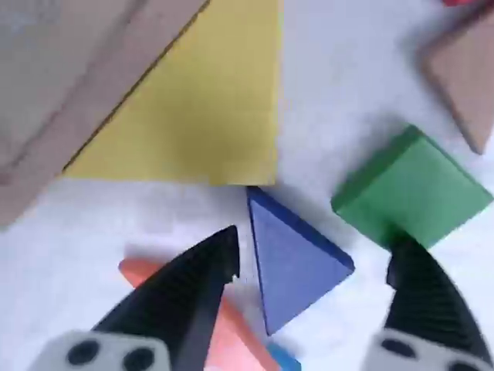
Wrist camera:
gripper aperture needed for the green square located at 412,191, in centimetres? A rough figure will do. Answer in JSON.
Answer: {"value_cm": 3}
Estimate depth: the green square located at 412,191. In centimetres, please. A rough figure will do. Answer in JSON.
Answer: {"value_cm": 11}
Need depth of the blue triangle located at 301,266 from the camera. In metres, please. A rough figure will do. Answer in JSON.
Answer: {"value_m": 0.12}
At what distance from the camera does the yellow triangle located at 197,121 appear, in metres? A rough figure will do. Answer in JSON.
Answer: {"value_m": 0.10}
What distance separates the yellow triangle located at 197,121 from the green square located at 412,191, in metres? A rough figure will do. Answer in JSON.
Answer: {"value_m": 0.07}
